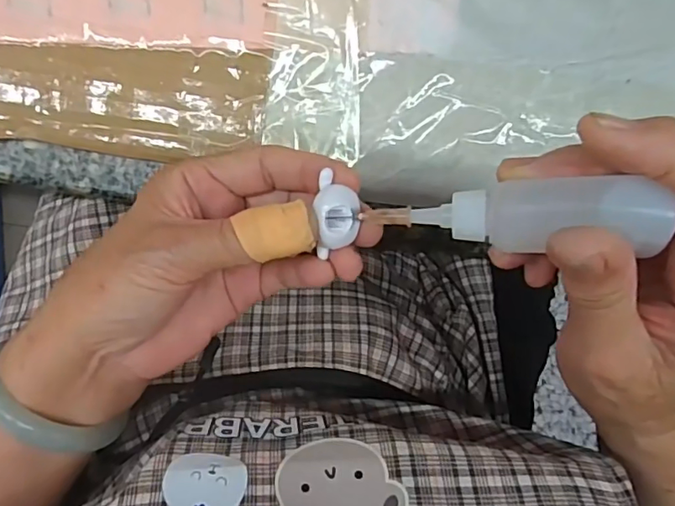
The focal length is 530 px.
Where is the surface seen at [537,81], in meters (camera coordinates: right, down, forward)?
(0.101, -0.087, 0.277)

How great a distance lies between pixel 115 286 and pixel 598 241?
162mm

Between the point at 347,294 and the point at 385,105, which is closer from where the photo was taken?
the point at 385,105

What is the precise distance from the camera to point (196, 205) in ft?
0.714

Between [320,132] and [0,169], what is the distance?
153mm

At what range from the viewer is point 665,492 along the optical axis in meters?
0.244

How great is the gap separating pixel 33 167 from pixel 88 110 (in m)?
0.040

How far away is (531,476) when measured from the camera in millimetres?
210

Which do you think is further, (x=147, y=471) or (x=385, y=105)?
(x=385, y=105)

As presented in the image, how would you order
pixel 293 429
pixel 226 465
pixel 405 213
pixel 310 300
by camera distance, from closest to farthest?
pixel 405 213
pixel 226 465
pixel 293 429
pixel 310 300

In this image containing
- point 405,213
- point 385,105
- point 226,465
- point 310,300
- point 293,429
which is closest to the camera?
point 405,213

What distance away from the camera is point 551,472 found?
21.2 centimetres

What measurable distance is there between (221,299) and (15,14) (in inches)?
6.14

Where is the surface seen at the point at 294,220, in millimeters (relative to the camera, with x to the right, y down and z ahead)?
(-16, -12, 194)

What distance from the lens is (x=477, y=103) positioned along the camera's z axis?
273mm

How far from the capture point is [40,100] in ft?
0.780

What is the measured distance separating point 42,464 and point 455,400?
10.05 inches

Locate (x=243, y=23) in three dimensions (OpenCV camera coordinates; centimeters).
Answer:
(-4.5, -10.7, 24.9)

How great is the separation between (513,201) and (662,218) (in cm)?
4.0

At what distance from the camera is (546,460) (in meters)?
0.218

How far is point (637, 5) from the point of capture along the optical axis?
28.4 centimetres

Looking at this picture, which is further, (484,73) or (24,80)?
(484,73)

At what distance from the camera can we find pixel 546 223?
6.48 inches
